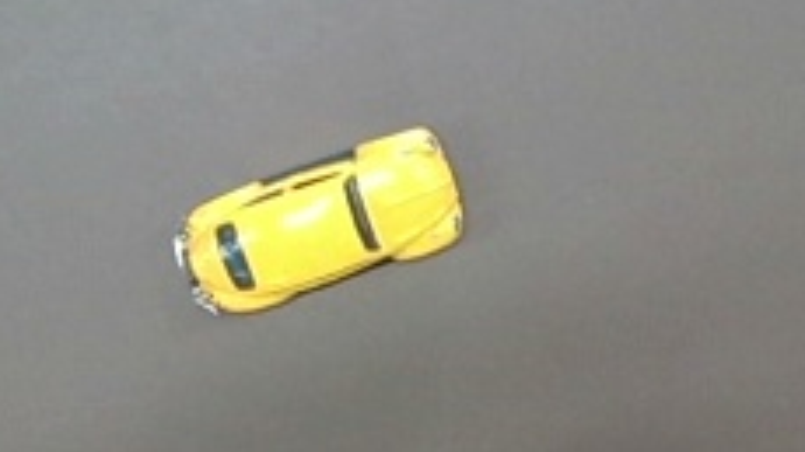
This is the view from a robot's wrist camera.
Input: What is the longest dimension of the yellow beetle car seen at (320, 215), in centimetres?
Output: I'd guess 10.8cm.
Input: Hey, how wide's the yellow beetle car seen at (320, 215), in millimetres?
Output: Probably around 45mm.
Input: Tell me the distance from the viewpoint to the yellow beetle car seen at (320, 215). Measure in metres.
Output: Maybe 0.503m.
